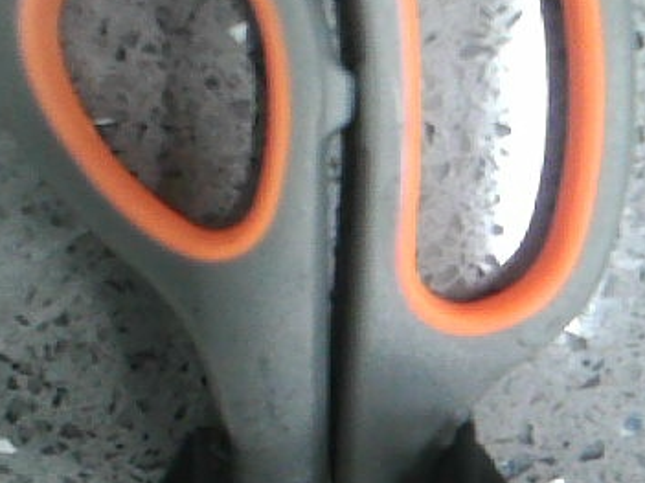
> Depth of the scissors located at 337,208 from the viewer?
roughly 4.7 inches
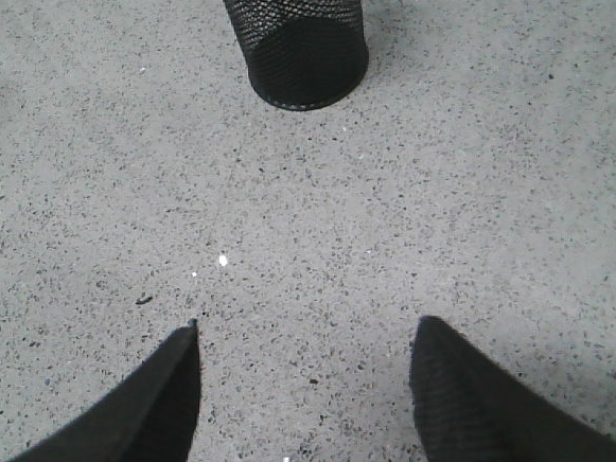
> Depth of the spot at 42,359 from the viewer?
roughly 11.1 inches
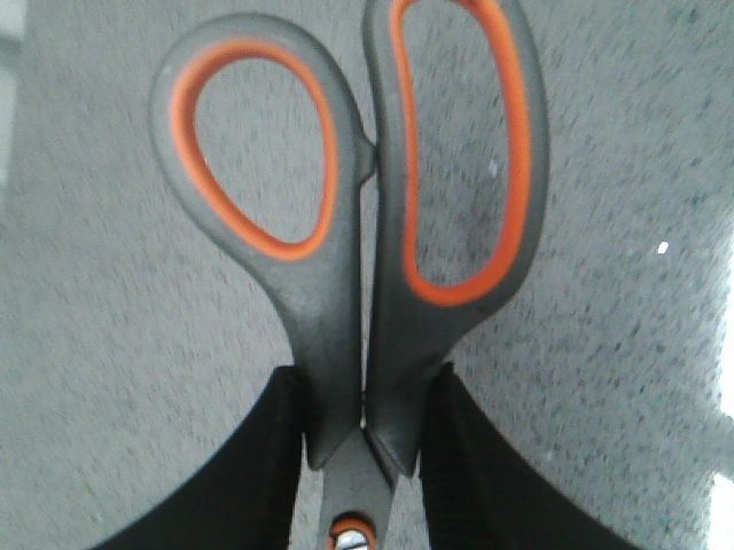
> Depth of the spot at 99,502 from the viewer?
roughly 15.6 inches
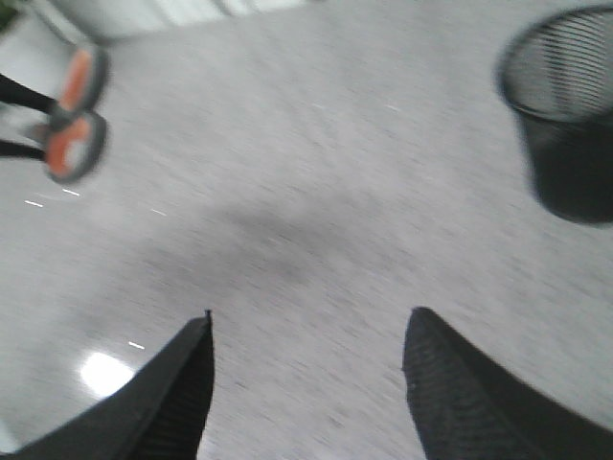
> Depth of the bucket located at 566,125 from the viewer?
roughly 9.7 inches
